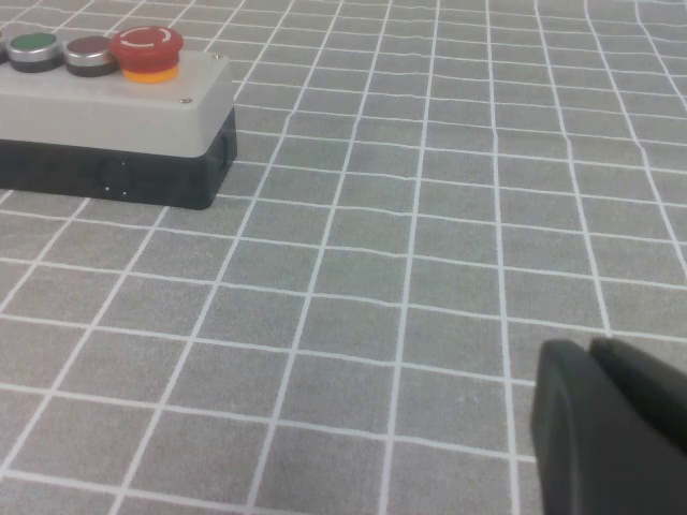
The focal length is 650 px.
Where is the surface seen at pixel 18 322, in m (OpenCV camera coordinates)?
(-0.148, 0.027, 0.306)

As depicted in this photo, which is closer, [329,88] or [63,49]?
[63,49]

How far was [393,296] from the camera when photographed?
0.322 m

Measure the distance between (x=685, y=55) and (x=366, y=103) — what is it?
29.1cm

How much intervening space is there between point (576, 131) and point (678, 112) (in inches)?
3.48

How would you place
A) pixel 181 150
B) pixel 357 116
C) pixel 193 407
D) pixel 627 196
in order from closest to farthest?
pixel 193 407 → pixel 181 150 → pixel 627 196 → pixel 357 116

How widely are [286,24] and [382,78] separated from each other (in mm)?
142

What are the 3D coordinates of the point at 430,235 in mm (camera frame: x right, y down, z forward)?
(54, -16, 361)

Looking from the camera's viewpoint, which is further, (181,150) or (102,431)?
(181,150)

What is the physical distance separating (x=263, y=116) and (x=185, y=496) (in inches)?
11.73

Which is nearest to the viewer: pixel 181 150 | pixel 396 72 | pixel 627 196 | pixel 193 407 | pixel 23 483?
pixel 23 483

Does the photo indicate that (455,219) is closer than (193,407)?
No

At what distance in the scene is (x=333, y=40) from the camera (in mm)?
575

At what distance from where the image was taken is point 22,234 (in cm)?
35.8

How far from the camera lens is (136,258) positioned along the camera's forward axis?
13.51 inches

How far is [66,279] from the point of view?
330 millimetres

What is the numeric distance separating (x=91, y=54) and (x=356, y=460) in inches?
10.09

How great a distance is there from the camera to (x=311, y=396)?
0.273 metres

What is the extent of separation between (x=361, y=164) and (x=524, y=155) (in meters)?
0.108

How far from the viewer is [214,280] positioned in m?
0.330

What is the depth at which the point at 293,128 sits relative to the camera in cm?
45.3

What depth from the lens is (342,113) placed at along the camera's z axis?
1.545 feet

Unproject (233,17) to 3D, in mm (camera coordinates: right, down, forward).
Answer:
(-95, -233, 615)
